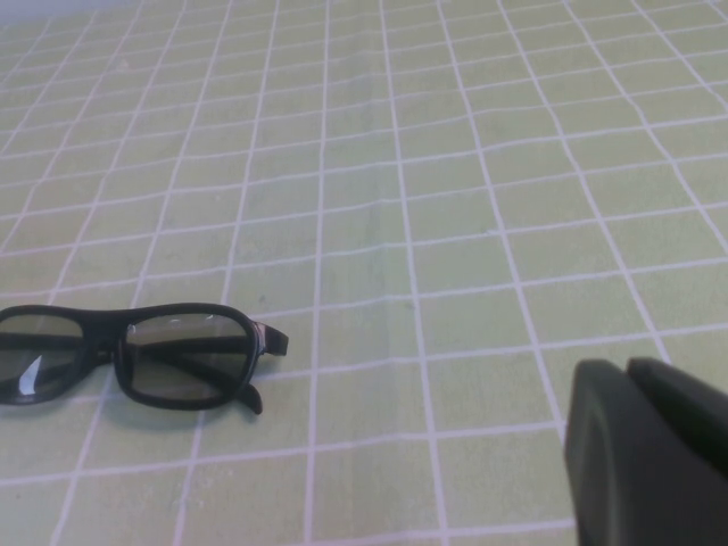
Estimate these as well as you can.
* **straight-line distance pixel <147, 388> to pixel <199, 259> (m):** 0.093
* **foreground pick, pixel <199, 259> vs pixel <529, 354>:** pixel <529, 354>
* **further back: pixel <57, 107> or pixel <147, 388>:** pixel <57, 107>
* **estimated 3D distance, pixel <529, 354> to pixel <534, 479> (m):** 0.062
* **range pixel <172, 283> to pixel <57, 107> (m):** 0.288
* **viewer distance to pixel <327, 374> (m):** 0.312
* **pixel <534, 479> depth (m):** 0.259
